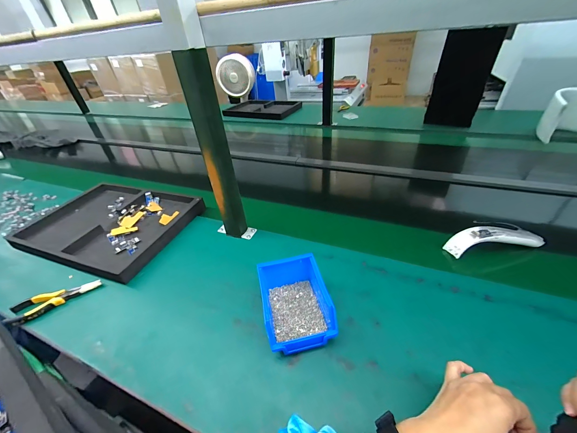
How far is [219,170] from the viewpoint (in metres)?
0.512

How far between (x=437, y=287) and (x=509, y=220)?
1117mm

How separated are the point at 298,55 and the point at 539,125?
4.100ft

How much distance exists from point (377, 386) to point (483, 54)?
107.1 cm

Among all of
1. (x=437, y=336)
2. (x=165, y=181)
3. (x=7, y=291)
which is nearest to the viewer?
(x=437, y=336)

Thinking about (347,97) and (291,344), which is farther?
(347,97)

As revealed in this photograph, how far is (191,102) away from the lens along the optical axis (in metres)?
0.435

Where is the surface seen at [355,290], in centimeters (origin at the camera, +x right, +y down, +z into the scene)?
(12.8, 14.3, 47.3)

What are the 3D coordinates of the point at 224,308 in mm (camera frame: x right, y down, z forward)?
(-125, 179, 477)

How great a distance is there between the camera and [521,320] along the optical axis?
0.437 meters

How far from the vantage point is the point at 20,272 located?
1.949ft

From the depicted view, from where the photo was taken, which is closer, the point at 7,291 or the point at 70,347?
the point at 70,347

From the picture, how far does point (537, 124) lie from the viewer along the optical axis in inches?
34.61

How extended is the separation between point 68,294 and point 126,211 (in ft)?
0.853

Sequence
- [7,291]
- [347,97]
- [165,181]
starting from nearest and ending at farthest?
[7,291] → [347,97] → [165,181]

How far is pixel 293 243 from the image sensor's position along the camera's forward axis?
59.1 cm

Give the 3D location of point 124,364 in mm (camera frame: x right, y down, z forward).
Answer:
(-268, 241, 398)

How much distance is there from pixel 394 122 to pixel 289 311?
4.086 ft

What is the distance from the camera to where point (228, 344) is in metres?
0.417

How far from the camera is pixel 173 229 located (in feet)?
2.082

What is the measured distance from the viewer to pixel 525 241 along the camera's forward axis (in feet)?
1.749

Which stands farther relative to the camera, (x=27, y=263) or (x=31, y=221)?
(x=31, y=221)

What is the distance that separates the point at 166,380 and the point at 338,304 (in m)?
0.306
